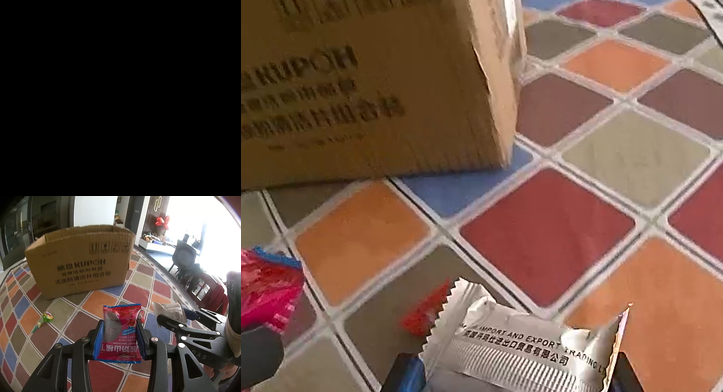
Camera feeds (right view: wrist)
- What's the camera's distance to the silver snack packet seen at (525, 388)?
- Around 9.6 centimeters.
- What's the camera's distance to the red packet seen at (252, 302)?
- Around 12.6 centimeters.
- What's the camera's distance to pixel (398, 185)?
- Around 26.5 centimeters.
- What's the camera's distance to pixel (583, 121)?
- Around 27.4 centimeters.
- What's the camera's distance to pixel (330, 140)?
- Around 25.0 centimeters.
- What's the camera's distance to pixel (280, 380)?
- Around 18.5 centimeters.
